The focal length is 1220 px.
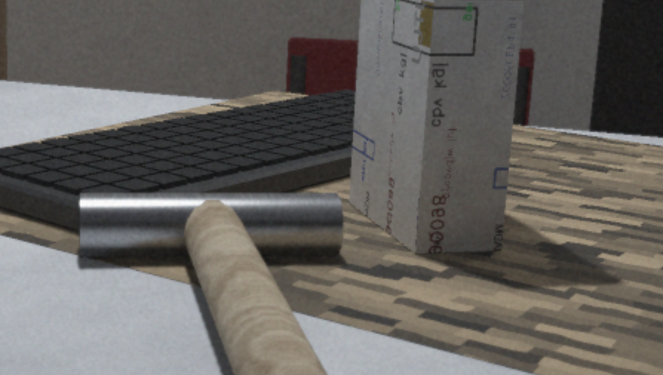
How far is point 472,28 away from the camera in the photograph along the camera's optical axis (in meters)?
0.52

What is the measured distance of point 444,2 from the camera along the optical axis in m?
0.51

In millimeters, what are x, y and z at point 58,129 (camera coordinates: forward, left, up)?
(765, 174, 37)

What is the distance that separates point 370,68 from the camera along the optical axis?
58.5 centimetres

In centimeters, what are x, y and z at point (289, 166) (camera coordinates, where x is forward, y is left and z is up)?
(63.1, 2.1, 1.1)

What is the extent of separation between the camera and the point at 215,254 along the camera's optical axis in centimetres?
44.1

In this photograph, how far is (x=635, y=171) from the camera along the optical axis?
2.396ft

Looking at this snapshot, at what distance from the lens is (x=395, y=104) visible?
55.5cm

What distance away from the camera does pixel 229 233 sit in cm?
46.1

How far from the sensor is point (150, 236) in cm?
49.8

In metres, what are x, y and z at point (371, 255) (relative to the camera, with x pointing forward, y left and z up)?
(0.532, -0.017, -0.030)

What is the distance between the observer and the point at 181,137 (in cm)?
67.5
